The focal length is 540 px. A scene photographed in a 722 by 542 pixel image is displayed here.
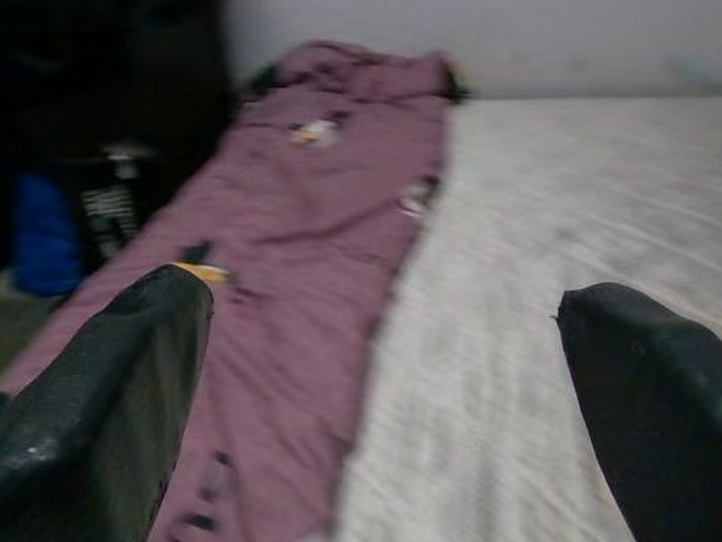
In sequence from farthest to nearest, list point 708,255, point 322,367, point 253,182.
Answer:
point 253,182 → point 708,255 → point 322,367

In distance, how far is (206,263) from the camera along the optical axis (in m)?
0.712

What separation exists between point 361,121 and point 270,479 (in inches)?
30.32

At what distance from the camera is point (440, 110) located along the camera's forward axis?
107.4 cm

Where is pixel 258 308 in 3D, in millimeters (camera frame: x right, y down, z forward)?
(-116, 42, 608)

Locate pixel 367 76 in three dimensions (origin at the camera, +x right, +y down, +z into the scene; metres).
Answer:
(0.013, -0.423, 1.176)

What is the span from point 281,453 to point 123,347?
0.403 metres

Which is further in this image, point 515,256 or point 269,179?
point 269,179

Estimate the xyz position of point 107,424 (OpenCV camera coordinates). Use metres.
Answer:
(-0.028, 0.017, 0.059)

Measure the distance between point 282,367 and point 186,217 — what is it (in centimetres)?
40.2

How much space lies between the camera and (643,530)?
0.259 feet

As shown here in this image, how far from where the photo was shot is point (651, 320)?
80mm

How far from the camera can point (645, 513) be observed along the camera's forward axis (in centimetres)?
7.8

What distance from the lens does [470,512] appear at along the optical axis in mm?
425

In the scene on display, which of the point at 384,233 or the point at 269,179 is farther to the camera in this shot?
the point at 269,179

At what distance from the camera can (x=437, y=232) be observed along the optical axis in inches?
30.41

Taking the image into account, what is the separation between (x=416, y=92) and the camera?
1119 millimetres

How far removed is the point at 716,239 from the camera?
704mm

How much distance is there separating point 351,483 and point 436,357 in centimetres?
17.0

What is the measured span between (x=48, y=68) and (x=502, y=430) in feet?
3.338

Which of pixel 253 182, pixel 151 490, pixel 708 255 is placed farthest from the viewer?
pixel 253 182

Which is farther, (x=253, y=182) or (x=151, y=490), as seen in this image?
(x=253, y=182)

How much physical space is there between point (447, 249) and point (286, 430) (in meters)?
0.365
